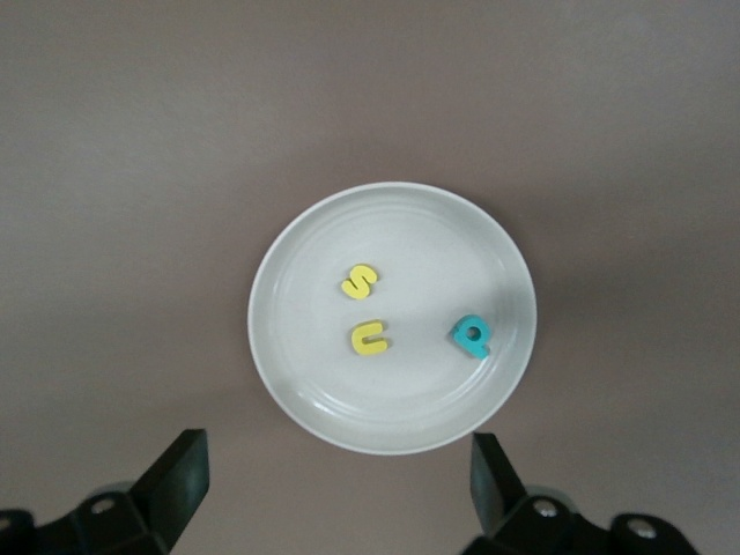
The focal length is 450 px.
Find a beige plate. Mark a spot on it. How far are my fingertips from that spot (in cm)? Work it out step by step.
Where the fingertips would meet: pixel (343, 442), depth ≈ 16.4 cm
Beige plate: pixel (405, 231), depth ≈ 30.8 cm
Forward = object depth - fingertip depth = 30.8 - 16.4 = 14.4 cm
Right of the fingertips ≈ 3.3 cm
Down from the fingertips ≈ -9.2 cm
Straight-line distance = √(forward² + right² + down²) = √(14.4² + 3.3² + (-9.2)²) = 17.4 cm
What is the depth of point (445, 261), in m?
0.314
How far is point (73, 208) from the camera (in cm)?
31.4
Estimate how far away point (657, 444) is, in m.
0.354
